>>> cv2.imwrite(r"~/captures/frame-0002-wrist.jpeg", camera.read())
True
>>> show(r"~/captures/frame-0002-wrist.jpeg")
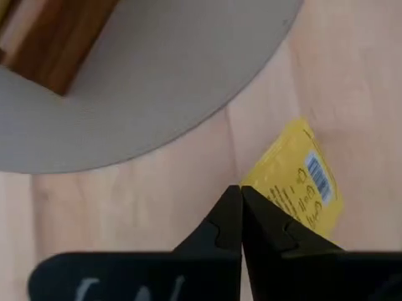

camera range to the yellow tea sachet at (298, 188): 13.2 centimeters.
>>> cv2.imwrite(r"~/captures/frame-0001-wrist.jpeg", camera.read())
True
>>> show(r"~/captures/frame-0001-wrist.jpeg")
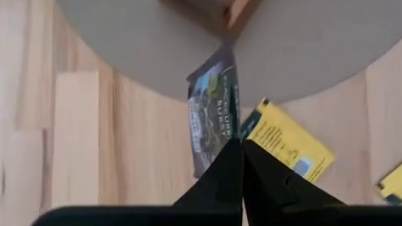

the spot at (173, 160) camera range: 23.9 centimeters.
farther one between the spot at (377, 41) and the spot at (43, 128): The spot at (43, 128).
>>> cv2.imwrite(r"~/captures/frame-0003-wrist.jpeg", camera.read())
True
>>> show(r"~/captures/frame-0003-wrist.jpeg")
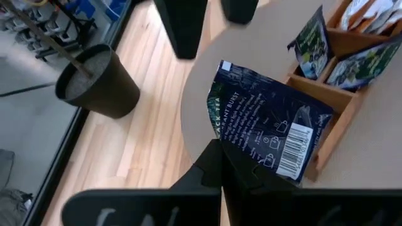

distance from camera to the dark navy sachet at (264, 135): 11.0 centimeters.
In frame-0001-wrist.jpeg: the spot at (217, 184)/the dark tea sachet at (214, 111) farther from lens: The dark tea sachet at (214, 111).
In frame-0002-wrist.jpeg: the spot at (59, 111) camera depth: 19.1 centimeters.
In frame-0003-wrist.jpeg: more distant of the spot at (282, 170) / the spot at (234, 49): The spot at (234, 49).
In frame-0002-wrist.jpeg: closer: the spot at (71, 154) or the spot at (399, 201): The spot at (399, 201).
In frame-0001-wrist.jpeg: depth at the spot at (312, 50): 22.4 centimeters.
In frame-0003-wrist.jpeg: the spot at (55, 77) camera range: 263.6 centimeters.
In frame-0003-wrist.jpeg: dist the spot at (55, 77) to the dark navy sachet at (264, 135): 323.7 centimeters.
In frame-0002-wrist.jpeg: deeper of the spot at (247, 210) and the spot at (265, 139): The spot at (265, 139).
